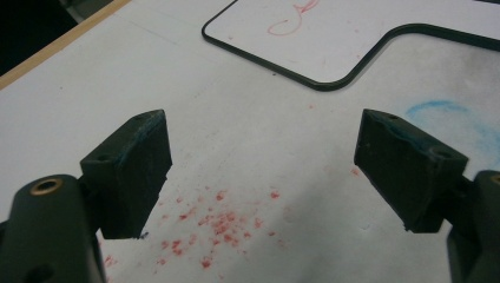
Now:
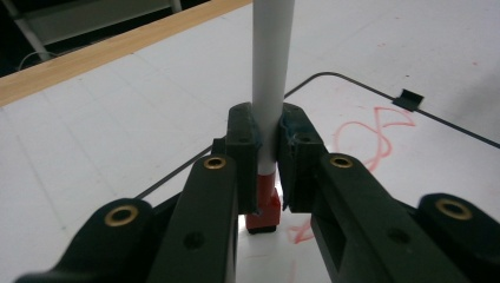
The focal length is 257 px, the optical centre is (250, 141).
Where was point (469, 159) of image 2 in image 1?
out of view
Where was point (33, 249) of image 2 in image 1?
[163, 52]
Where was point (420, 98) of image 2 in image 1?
out of view
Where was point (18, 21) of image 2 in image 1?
[69, 9]
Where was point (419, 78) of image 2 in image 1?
out of view
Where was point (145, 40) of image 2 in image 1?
out of view
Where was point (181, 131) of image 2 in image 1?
out of view
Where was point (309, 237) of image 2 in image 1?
[309, 9]
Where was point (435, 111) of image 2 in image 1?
out of view
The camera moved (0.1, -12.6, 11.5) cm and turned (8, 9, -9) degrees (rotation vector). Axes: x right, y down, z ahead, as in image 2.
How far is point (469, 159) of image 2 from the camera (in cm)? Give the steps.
Same point in image 1: out of view, so can't triangulate
Depth by eye ≈ 15.8 cm
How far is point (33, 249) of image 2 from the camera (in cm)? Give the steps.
Same point in image 1: (163, 52)
Lens distortion: small
Corrected for the turn = (163, 52) rotated by (-8, -9, 9) degrees = (133, 70)
Shift in y = 70 - 249 = -179 px
Pixels from centre = 70 - 141 = -71 px
Depth = (focal length × move down - pixels from centre × move ahead) / shift = (257 × (-12.6) - (-71) × 11.5) / (-179) = (-3238.2 - (-816.5)) / (-179) = -2421.7 / (-179) = 13.5 cm
